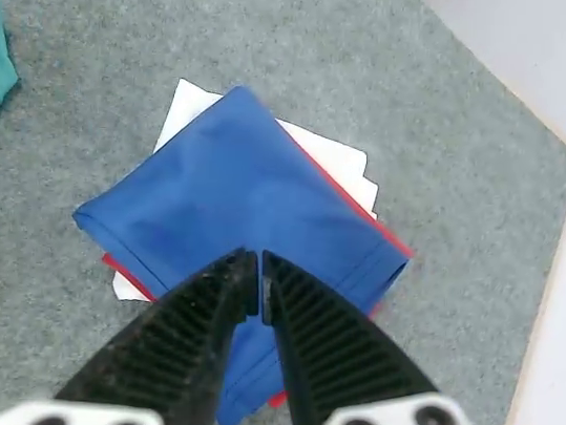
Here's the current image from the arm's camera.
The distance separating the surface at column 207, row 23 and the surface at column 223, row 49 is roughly 2.1 centimeters.
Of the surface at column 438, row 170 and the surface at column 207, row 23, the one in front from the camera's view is the surface at column 207, row 23.
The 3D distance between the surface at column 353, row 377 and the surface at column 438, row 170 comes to 37.4 centimeters.
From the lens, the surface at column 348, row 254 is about 29.8 centimeters away.
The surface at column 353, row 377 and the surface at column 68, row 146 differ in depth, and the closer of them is the surface at column 353, row 377.
